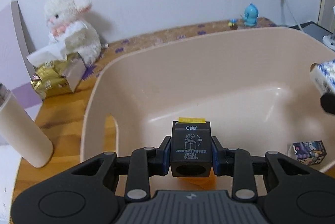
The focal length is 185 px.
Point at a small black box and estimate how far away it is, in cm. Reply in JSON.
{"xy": [191, 148], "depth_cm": 13.3}
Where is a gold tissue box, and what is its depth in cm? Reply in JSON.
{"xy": [55, 80], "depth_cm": 34.9}
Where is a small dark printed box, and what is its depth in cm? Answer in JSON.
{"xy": [309, 153], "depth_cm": 18.7}
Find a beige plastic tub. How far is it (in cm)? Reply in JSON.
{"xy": [151, 63], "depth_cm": 23.7}
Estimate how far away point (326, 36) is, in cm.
52.8
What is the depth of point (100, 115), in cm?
17.0
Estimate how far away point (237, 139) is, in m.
0.249
